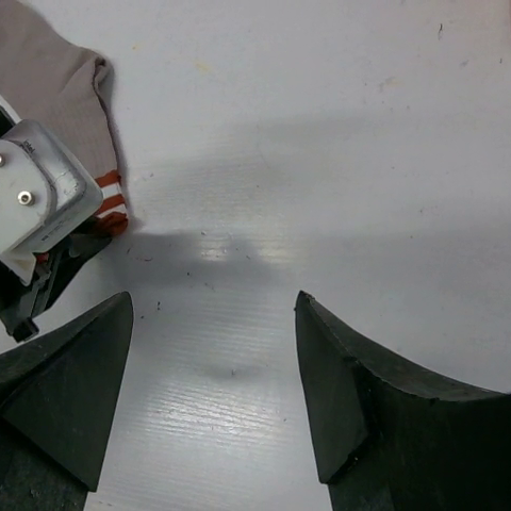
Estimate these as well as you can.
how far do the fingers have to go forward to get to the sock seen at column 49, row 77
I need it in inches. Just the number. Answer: 11.4
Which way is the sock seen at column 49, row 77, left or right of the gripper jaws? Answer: left
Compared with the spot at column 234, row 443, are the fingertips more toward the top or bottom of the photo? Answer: top
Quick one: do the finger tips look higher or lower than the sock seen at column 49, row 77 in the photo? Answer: lower
